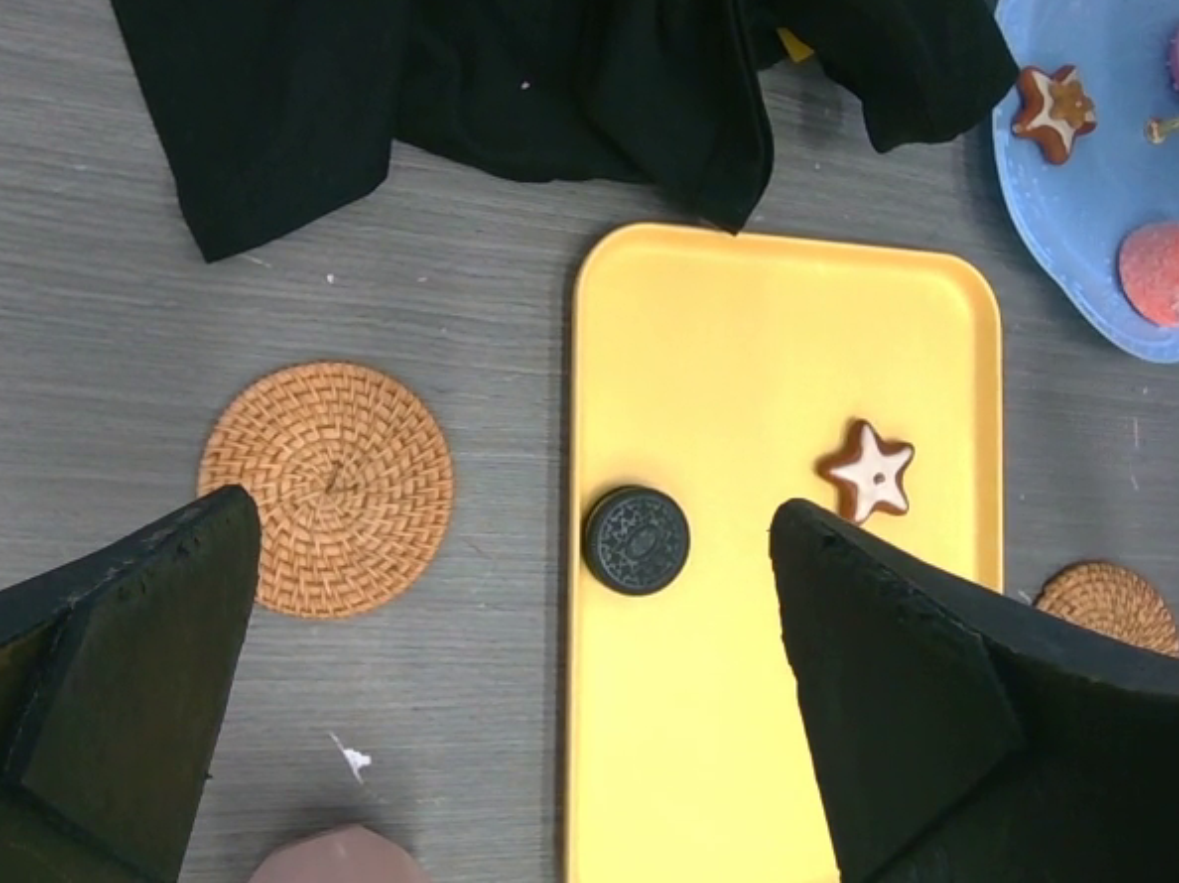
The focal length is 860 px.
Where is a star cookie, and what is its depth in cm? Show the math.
Position in the image: (866, 467)
Edge pixels: (830, 456), (905, 496)
Size in pixels = √((905 - 830)² + (496 - 456)²) = 85 px
Physical size ≈ 4.1 cm
Distance from the camera = focal length · physical size / size in pixels = 860 · 4.1 / 85 = 41.5 cm
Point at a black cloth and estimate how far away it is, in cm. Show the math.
Position in the image: (550, 54)
Edge pixels: (143, 95), (1003, 95)
Size in pixels = 1003 - 143 = 860 px
Physical size ≈ 33.3 cm
Distance from the camera = focal length · physical size / size in pixels = 860 · 33.3 / 860 = 33.3 cm
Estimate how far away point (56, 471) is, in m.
0.306
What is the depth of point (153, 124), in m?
0.319
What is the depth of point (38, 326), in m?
0.306
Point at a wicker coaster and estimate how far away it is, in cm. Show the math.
Position in the image: (328, 441)
Edge pixels: (272, 375), (394, 596)
Size in pixels = √((394 - 272)² + (596 - 375)²) = 252 px
Physical size ≈ 9.7 cm
Distance from the camera = focal length · physical size / size in pixels = 860 · 9.7 / 252 = 33.1 cm
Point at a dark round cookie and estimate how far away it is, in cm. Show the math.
Position in the image: (638, 524)
Edge pixels: (637, 487), (637, 594)
Size in pixels = 594 - 487 = 107 px
Physical size ≈ 4.4 cm
Distance from the camera = focal length · physical size / size in pixels = 860 · 4.4 / 107 = 35.4 cm
